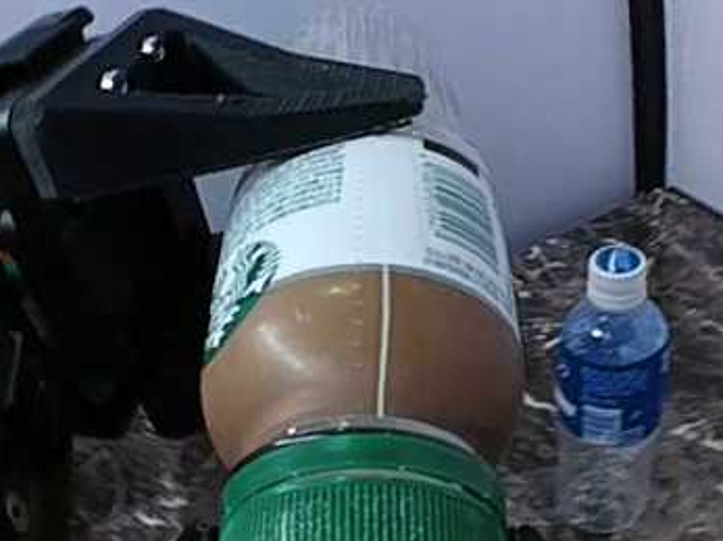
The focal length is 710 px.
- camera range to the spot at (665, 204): 75 centimeters
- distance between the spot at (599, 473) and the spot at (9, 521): 38 centimeters
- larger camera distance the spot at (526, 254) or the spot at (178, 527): The spot at (526, 254)
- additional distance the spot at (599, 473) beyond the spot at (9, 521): 32 centimeters
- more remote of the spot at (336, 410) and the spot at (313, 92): The spot at (313, 92)
